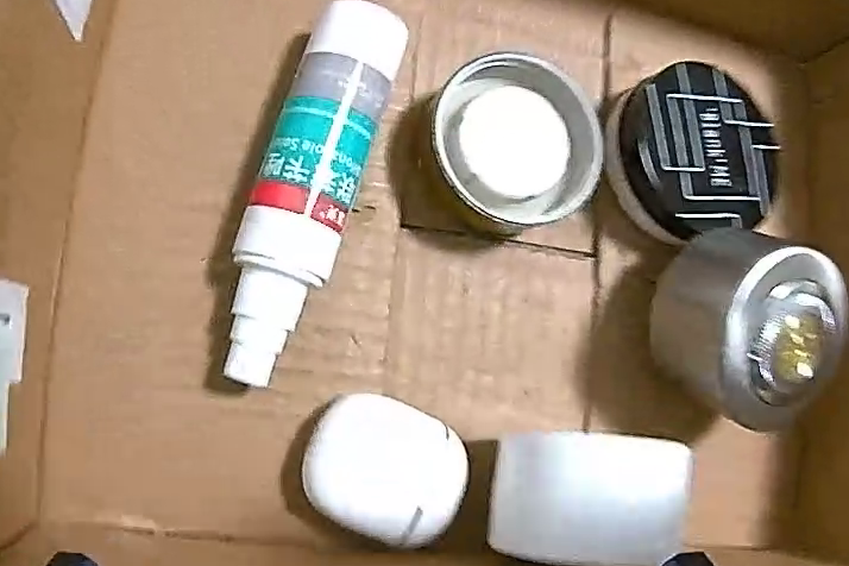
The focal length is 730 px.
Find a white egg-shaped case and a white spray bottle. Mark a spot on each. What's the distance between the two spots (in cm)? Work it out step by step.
White egg-shaped case: at (382, 472), depth ≈ 23.4 cm
White spray bottle: at (307, 187), depth ≈ 22.0 cm
Gap in the image plane ≈ 9.3 cm
Depth gap = 23.4 − 22.0 = 1.4 cm
Total distance = √(gap in the image plane² + depth gap²) = √(9.3² + 1.4²) = 9.4 cm
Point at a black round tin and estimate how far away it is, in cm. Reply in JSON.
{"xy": [697, 146], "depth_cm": 25.3}
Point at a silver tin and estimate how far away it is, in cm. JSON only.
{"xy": [515, 139], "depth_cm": 25.0}
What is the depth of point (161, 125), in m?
0.241
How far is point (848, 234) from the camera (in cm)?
28.3
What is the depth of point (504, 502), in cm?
23.0
